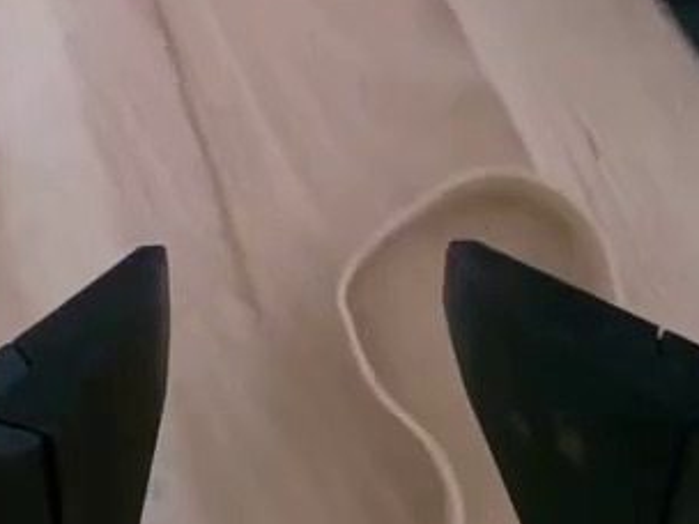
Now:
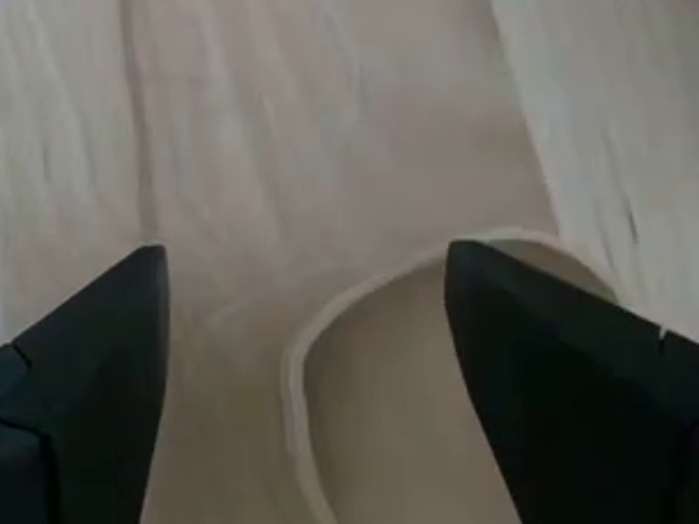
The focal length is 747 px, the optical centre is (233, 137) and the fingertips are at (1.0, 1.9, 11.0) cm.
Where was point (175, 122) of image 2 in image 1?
[231, 149]
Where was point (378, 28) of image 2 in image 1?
[364, 43]
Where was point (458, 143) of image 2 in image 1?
[442, 113]
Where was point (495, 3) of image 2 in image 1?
out of view
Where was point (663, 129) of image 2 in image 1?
[609, 65]
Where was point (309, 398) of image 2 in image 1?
[361, 320]
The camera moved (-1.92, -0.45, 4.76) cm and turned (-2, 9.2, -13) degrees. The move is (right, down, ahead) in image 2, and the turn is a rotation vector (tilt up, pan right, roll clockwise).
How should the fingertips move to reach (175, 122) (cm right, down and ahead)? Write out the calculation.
Match in image 1: (231, 149)
Lens distortion: small
Corrected for the turn = (231, 149) rotated by (2, -9.2, 13) degrees = (111, 109)
Shift in x = 111 − 175 = -64 px
Pixels from centre = 111 − 233 = -122 px
Depth = (focal length × move right − pixels from centre × move ahead) / shift = (747 × (-1.92) − (-122) × 4.76) / (-64) = (-1434.24 − (-580.72)) / (-64) = -853.52 / (-64) = 13.3 cm
Right of the camera = (x − centre x) × depth / focal length = (175 − 233) × 13.3 / 747 = -1.0 cm
Down from the camera = (y − centre y) × depth / focal length = (122 − 137) × 13.3 / 747 = -0.3 cm
From the fingertips = (right, down, depth) − fingertips = (-1.0, -0.3, 13.3) − (1.0, 1.9, 11.0) = (-2.0, -2.2, 2.3) cm
Between the fingers? no
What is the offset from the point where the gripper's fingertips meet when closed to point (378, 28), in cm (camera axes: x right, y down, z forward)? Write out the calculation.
Match in image 1: (364, 43)
Lens distortion: small
Corrected for the turn = (364, 43) rotated by (2, -9.2, 13) degrees = (264, 36)
Shift in x = 264 − 378 = -114 px
Pixels from centre = 264 − 233 = 31 px
Depth = (focal length × move right − pixels from centre × move ahead) / shift = (747 × (-1.92) − 31 × 4.76) / (-114) = (-1434.24 − 147.56) / (-114) = -1581.8 / (-114) = 13.9 cm
Right of the camera = (x − centre x) × depth / focal length = (378 − 233) × 13.9 / 747 = 2.7 cm
Down from the camera = (y − centre y) × depth / focal length = (28 − 137) × 13.9 / 747 = -2.0 cm
From the fingertips = (right, down, depth) − fingertips = (2.7, -2.0, 13.9) − (1.0, 1.9, 11.0) = (1.7, -3.9, 2.9) cm
Between the fingers? no
